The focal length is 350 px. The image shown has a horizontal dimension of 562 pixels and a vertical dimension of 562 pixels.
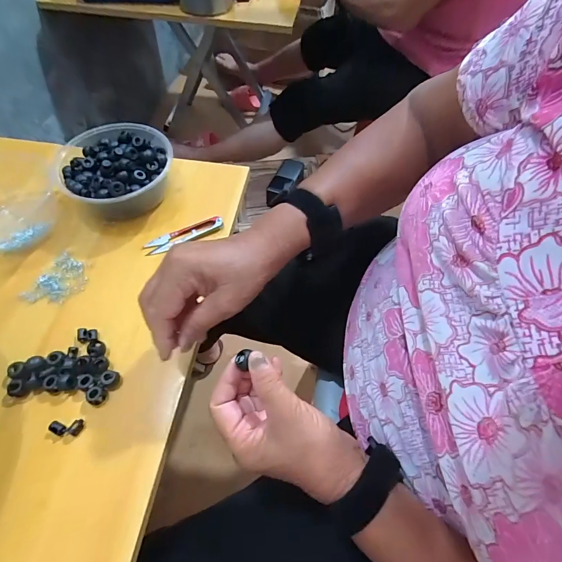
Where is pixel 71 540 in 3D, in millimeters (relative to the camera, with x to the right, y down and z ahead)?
(-174, 216, 295)

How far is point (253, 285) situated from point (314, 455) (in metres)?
0.14

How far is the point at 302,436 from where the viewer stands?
252mm

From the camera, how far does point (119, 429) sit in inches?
13.25

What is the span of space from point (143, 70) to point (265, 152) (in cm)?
58.2

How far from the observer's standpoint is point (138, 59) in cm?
122.0

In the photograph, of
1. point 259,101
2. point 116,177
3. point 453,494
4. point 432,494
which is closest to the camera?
point 453,494

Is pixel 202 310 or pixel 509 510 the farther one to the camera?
pixel 202 310

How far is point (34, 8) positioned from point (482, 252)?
1078mm

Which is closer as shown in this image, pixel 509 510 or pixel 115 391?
pixel 509 510

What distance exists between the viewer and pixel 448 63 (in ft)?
2.77

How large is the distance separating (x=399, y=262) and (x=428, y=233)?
0.146 feet

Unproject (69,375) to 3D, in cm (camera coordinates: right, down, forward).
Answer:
(-20.8, 9.3, 34.7)

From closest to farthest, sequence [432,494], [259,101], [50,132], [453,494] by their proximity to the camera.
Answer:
1. [453,494]
2. [432,494]
3. [50,132]
4. [259,101]

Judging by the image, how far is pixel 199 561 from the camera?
13.25 inches

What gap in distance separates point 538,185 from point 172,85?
1.77 metres

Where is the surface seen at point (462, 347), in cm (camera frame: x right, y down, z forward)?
(10.9, 4.0, 21.3)

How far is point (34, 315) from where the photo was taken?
0.40 meters

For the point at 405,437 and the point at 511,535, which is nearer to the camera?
the point at 511,535

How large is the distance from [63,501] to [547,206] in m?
0.42

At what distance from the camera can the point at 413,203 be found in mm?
262

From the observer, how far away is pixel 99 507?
0.31 metres

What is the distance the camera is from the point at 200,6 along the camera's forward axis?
77.3cm
